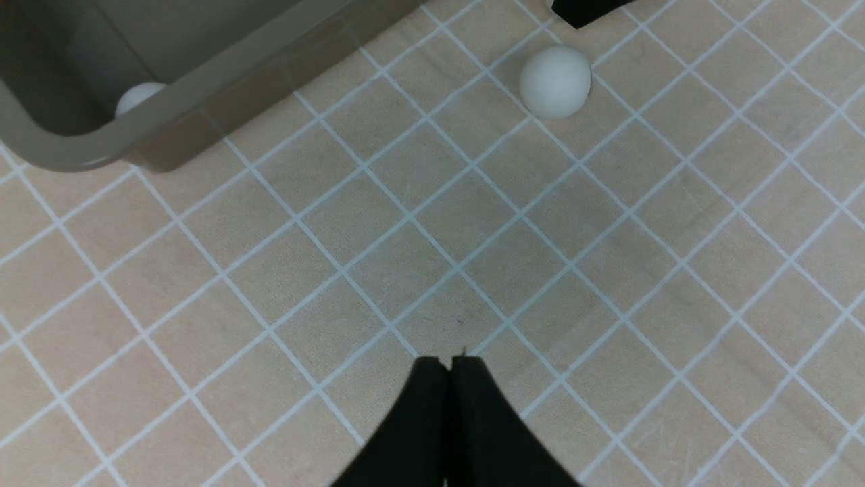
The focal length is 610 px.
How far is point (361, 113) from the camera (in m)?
0.355
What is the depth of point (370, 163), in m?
0.345
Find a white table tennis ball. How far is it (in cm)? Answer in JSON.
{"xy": [557, 70], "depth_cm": 32.9}
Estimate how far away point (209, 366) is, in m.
0.307
